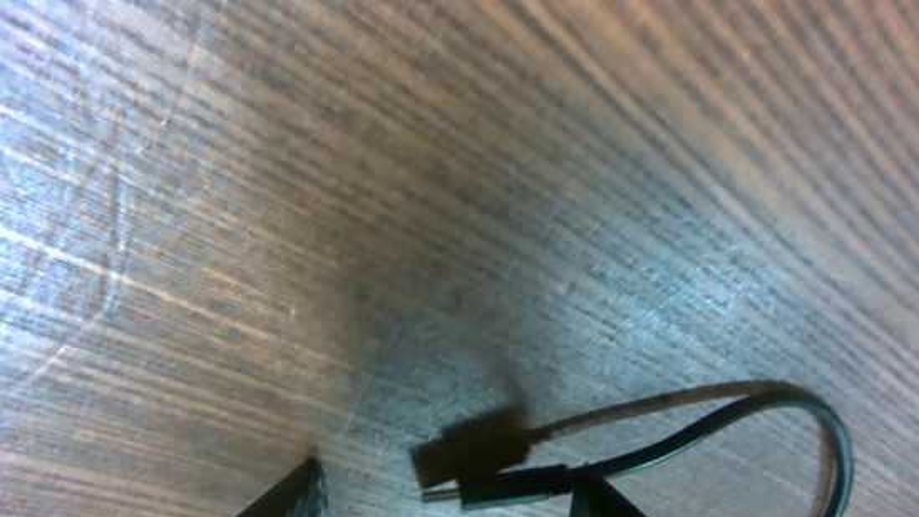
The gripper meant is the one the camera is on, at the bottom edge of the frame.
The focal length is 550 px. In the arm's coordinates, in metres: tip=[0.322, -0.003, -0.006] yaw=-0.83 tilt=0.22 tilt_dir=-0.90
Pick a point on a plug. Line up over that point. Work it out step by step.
Plug: pixel (498, 487)
Going straight down, the gripper lands at: (442, 463)
Offset right in the image ≈ 0.010 m
Offset up in the image ≈ -0.005 m
Image right, in the arm's axes = (cos(yaw), sin(yaw)) = (cos(-0.83), sin(-0.83)) = (0.675, -0.738)
Image up, in the arm's axes = (-sin(yaw), cos(yaw)) = (0.738, 0.675)
Move = offset right × image right + offset up × image up = 0.010 × (0.675, -0.738) + (-0.005) × (0.738, 0.675) = (0.003, -0.011) m
Target = tip + move = (0.322, -0.003) + (0.003, -0.011) = (0.325, -0.014) m
Length of the move = √(0.003² + (-0.011)²) = 0.011 m
Already lined up (within 0.02 m)? 0.011 < 0.02, so yes
